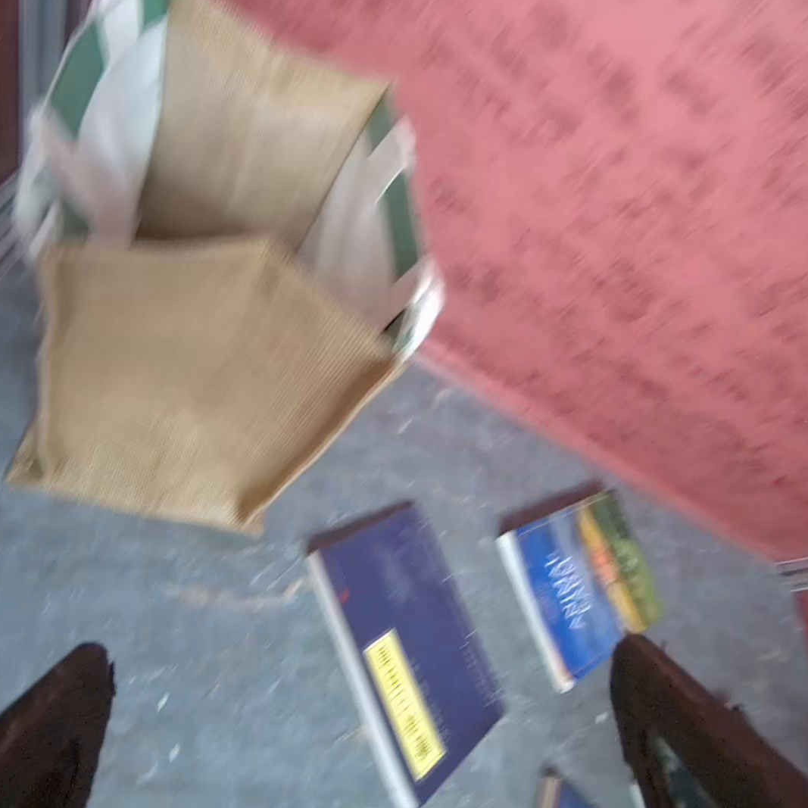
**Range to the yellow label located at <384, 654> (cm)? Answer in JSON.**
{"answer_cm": 41.5}

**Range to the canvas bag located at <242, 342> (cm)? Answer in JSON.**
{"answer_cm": 26.2}

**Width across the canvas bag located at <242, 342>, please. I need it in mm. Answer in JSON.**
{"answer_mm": 207}

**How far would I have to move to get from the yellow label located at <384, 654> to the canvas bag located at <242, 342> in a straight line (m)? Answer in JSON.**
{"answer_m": 0.287}

